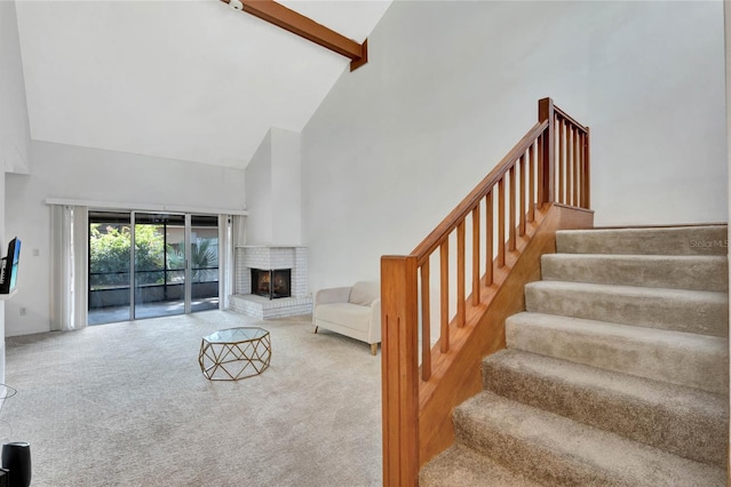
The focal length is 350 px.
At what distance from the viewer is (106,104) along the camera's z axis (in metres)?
5.17

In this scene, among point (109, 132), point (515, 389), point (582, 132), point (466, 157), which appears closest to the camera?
point (515, 389)

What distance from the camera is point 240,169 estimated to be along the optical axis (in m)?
7.24

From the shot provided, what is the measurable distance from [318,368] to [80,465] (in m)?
1.96

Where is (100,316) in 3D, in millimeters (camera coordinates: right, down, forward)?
(-4441, 1215, 5886)

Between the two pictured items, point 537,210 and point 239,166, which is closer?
point 537,210

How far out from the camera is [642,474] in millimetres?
1185

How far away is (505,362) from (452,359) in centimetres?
32

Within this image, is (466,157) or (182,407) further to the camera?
(466,157)

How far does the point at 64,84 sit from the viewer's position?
4.73 m

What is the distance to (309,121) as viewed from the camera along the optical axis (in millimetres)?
6603

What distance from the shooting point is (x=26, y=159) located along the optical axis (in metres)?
4.74

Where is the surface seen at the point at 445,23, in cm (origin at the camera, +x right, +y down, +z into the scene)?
(98, -270, 432)

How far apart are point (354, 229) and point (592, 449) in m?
4.45

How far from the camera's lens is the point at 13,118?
351cm

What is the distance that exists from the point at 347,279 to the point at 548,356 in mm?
4060

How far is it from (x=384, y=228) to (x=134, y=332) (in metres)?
4.03

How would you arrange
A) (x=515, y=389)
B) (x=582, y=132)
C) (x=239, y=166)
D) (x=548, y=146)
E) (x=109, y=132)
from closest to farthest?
(x=515, y=389), (x=548, y=146), (x=582, y=132), (x=109, y=132), (x=239, y=166)

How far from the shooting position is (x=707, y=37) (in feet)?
8.64

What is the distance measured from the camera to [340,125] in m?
5.88

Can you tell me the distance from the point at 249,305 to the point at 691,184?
593 cm

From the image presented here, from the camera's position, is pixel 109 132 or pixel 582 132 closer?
pixel 582 132

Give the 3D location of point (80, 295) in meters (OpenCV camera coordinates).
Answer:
(-4.44, 0.81, 5.49)
